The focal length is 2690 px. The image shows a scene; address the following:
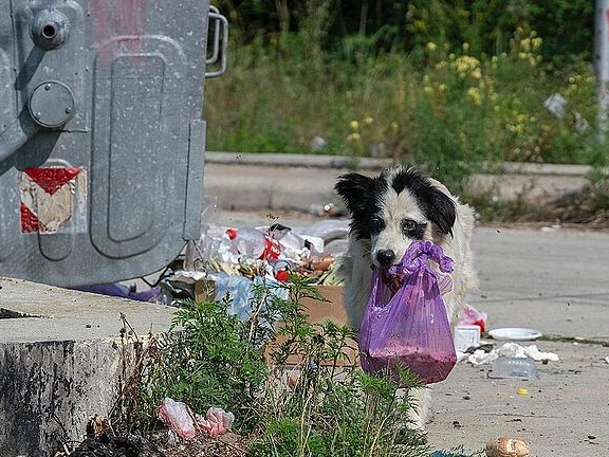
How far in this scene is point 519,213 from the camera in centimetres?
2277

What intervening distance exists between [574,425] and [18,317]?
2.44m

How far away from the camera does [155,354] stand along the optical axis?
28.6 ft

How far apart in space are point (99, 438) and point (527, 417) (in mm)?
3105

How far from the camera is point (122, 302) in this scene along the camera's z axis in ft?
33.7

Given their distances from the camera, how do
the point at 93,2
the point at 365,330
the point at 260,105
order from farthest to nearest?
the point at 260,105 > the point at 93,2 > the point at 365,330

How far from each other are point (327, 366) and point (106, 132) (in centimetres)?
401

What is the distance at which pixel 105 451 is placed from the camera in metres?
8.14

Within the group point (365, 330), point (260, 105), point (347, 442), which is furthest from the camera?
point (260, 105)

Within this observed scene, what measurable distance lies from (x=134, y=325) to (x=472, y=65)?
17.4m

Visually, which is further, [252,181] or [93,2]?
[252,181]

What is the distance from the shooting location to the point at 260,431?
8658 millimetres

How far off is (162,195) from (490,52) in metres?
22.4

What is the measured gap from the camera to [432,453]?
9067 millimetres

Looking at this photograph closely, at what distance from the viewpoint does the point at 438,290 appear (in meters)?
10.0

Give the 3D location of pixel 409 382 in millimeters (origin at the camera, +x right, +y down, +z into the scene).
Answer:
(328, 480, 8372)

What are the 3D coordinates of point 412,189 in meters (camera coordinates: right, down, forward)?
(0.44, -0.16, 10.82)

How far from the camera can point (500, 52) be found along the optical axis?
109 ft

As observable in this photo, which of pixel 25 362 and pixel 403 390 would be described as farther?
pixel 403 390

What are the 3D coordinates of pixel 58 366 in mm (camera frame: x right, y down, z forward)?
(-761, 427, 8327)

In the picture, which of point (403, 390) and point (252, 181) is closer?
point (403, 390)

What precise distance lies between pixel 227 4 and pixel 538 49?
6768 millimetres

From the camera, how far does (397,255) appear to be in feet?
34.4
